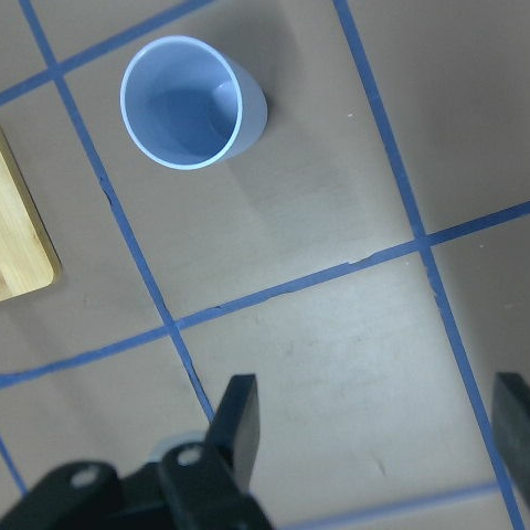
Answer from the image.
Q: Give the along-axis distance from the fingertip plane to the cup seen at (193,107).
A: about 262 mm
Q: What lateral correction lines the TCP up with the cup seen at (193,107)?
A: left 129 mm
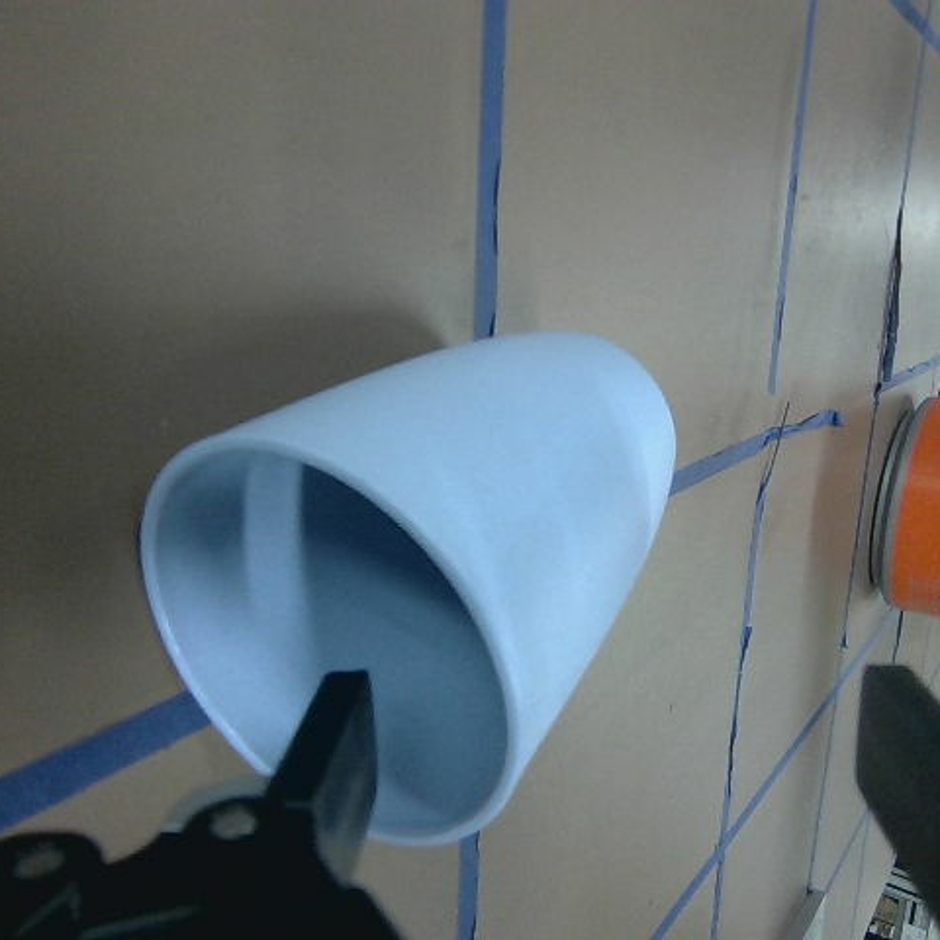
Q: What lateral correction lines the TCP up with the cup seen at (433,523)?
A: left 29 mm
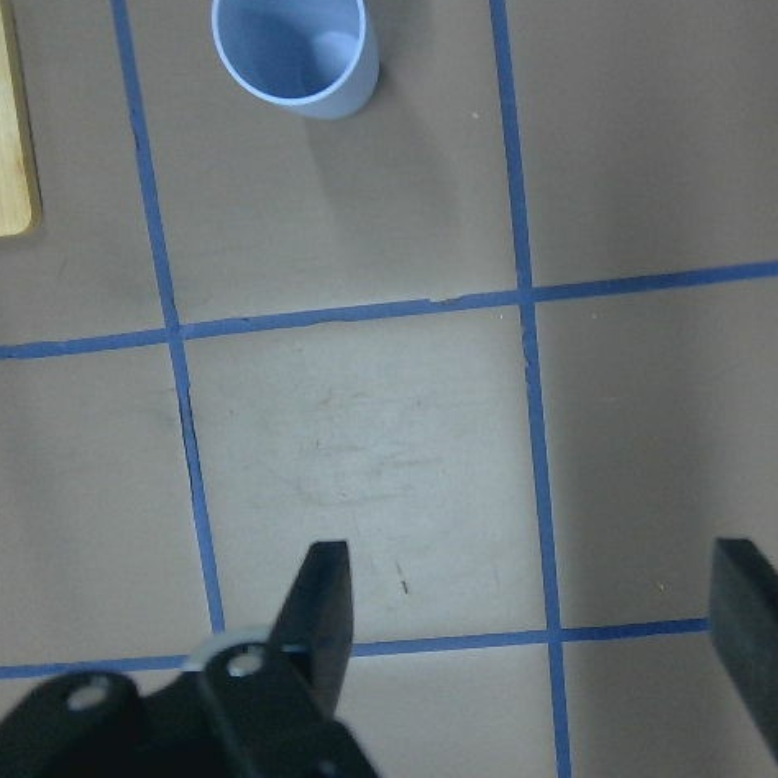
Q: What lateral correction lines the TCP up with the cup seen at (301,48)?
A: left 129 mm
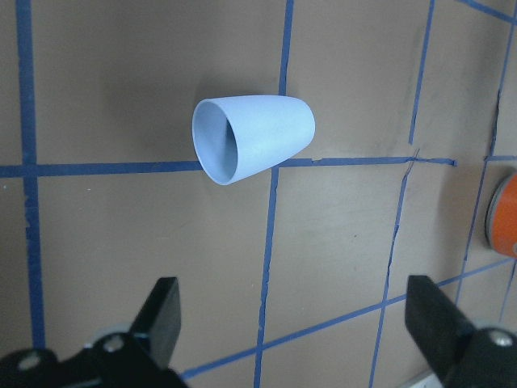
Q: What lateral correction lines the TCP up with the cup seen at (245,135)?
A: left 32 mm
